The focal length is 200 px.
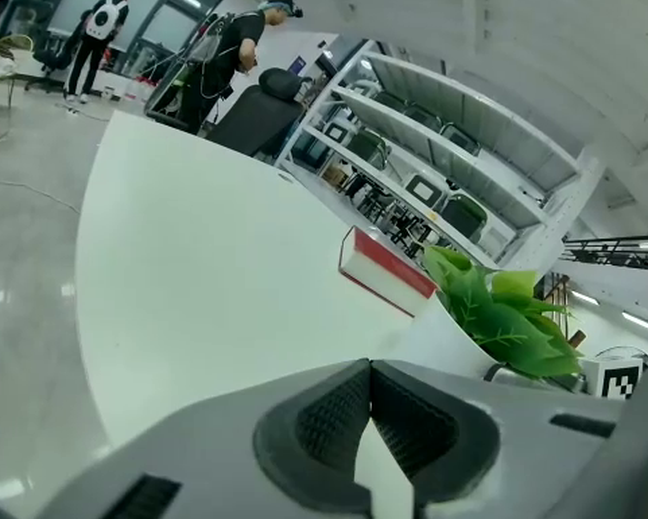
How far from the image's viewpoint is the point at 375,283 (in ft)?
1.104

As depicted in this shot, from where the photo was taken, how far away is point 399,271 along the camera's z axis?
366 mm

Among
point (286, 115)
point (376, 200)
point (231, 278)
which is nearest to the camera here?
point (231, 278)

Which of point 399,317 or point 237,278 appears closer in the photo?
point 237,278

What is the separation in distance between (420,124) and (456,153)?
0.304 m

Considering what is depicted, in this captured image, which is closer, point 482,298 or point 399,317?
point 482,298

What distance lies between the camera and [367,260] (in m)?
0.319

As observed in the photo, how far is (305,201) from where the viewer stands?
1.918ft

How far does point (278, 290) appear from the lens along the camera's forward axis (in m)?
0.222

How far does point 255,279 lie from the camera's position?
21.5 cm

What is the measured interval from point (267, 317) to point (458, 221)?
1289 mm

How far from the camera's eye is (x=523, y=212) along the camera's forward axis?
0.866 m

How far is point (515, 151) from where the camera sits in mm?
977

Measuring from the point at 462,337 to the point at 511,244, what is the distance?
66.45 inches

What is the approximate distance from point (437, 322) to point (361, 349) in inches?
3.58

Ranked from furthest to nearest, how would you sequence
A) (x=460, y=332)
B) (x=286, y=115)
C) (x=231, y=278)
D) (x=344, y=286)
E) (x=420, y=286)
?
(x=286, y=115), (x=420, y=286), (x=344, y=286), (x=231, y=278), (x=460, y=332)

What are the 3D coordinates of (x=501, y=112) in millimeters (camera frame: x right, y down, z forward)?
(1021, -919, 768)

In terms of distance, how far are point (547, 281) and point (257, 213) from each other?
6504 mm

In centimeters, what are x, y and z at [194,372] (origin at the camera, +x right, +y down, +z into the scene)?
(-8.4, 6.9, 11.2)

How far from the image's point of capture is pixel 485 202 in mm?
1281

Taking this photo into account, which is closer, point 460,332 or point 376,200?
point 460,332

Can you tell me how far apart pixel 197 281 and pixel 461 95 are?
1700 millimetres

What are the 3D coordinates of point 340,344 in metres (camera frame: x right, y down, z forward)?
(0.015, 0.089, 0.204)
